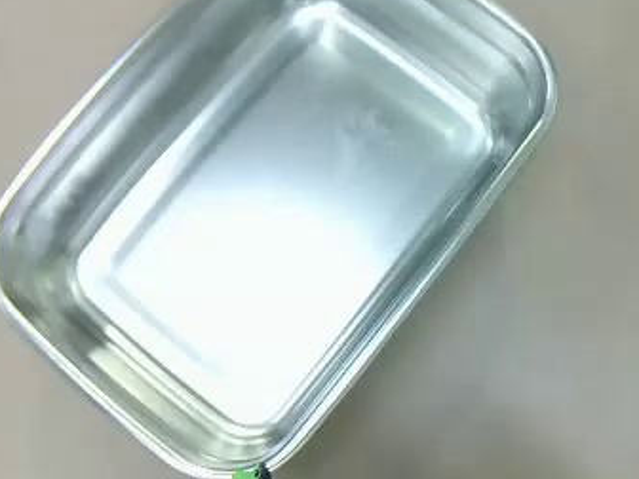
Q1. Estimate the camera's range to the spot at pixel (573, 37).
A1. roughly 283 mm

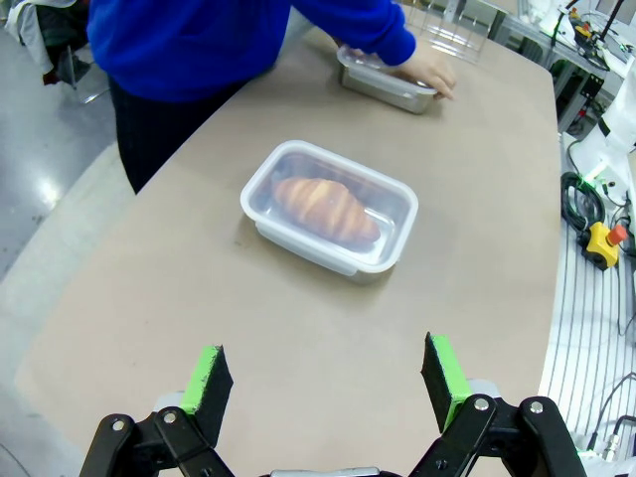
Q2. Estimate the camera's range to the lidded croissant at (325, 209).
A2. roughly 429 mm

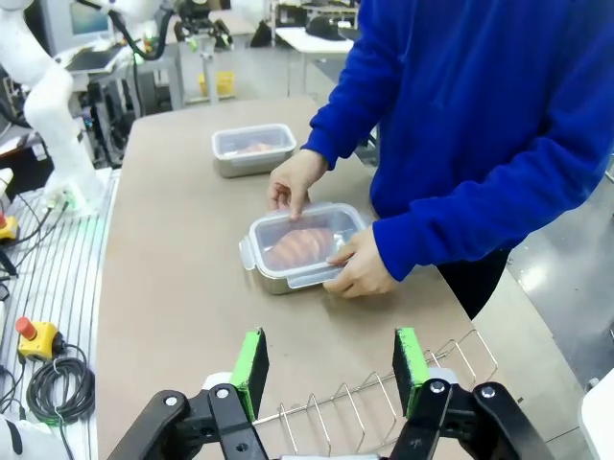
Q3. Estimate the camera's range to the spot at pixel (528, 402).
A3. roughly 1208 mm

